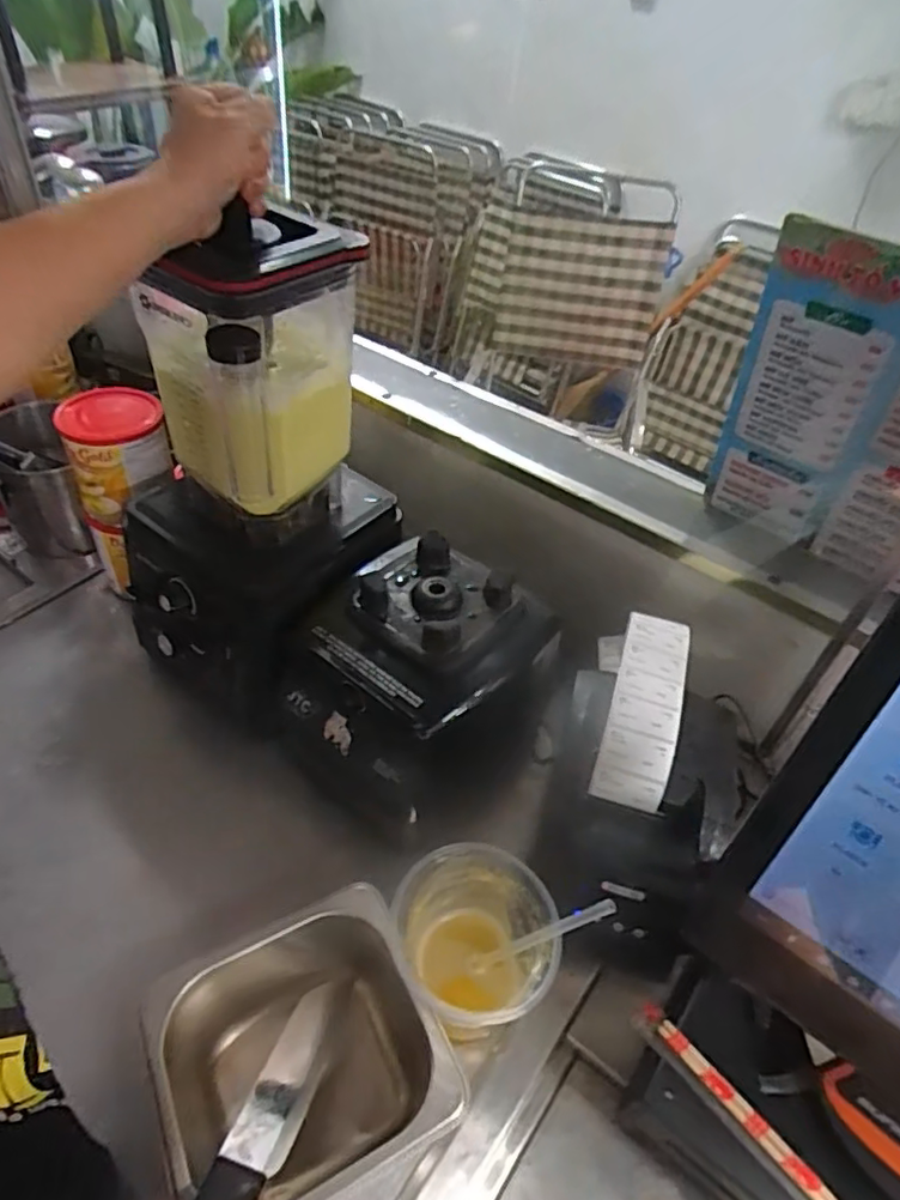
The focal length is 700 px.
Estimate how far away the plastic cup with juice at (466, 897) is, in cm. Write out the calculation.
Opposite edges: (436, 849), (520, 1019)
Actual span ≈ 13.9 cm
Apparent span = √((520 - 436)² + (1019 - 849)²) = 190 px
Distance from the camera = focal length × actual span / apparent span = 700 × 13.9 / 190 = 51.2 cm
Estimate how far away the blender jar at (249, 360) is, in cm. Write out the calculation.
Opposite edges: (269, 205), (269, 517)
Actual span ≈ 25.0 cm
Apparent span = 517 - 205 = 312 px
Distance from the camera = focal length × actual span / apparent span = 700 × 25.0 / 312 = 56.1 cm
